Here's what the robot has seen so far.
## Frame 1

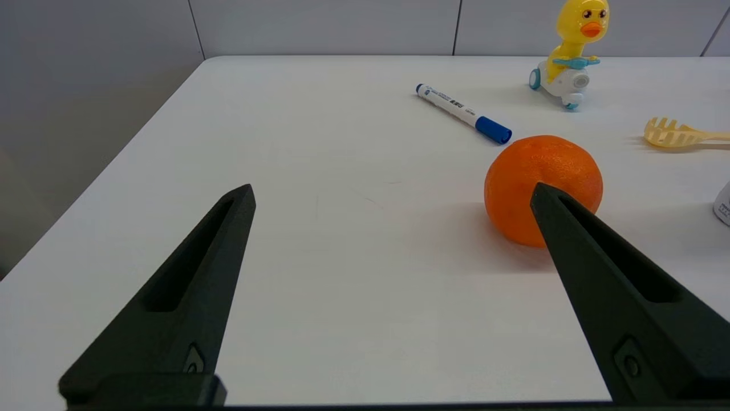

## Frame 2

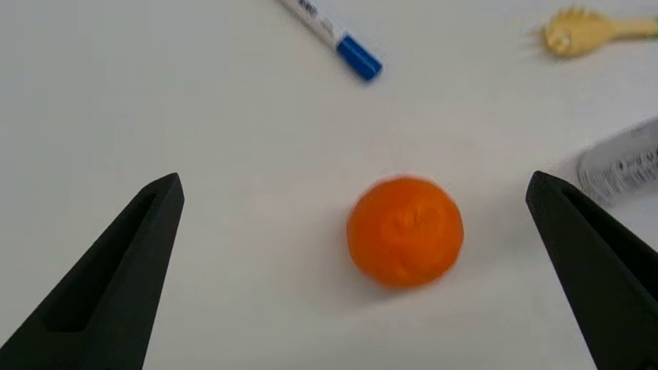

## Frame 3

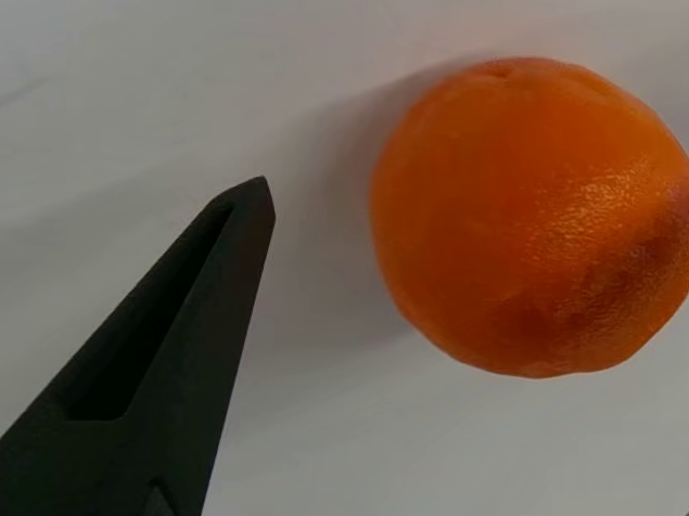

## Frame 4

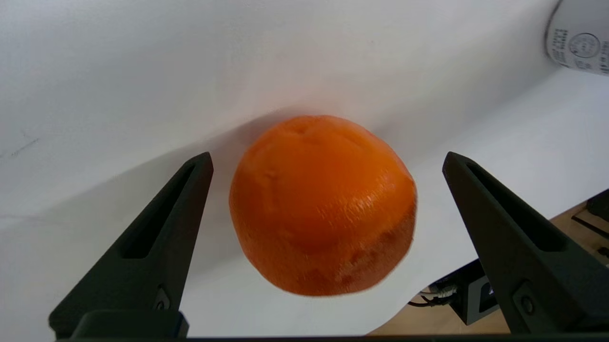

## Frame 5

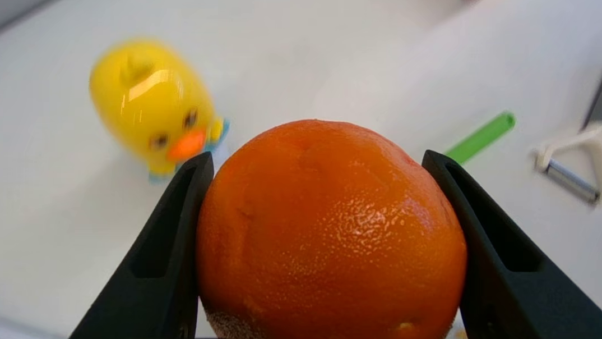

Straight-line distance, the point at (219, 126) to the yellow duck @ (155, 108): 66 millimetres.
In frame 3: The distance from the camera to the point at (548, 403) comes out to 241 millimetres.
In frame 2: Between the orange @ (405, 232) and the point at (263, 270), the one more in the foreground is the orange @ (405, 232).
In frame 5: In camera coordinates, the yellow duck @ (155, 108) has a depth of 156 millimetres.
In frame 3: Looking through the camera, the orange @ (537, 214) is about 128 millimetres away.
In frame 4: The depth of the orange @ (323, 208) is 97 millimetres.
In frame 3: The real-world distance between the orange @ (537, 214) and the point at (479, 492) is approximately 159 millimetres.
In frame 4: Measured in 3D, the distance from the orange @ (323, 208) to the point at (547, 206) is 277 millimetres.
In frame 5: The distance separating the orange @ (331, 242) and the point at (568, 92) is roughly 344 millimetres.
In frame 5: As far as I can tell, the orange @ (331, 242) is 69 millimetres from the camera.
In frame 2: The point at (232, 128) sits 354 millimetres from the camera.
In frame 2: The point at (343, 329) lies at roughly 329 millimetres from the camera.
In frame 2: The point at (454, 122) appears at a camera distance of 371 millimetres.
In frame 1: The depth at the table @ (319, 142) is 387 millimetres.
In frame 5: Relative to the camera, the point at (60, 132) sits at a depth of 257 millimetres.
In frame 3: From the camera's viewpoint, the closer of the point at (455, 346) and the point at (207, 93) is the point at (455, 346).
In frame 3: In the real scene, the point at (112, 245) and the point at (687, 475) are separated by 233 millimetres, point to point.
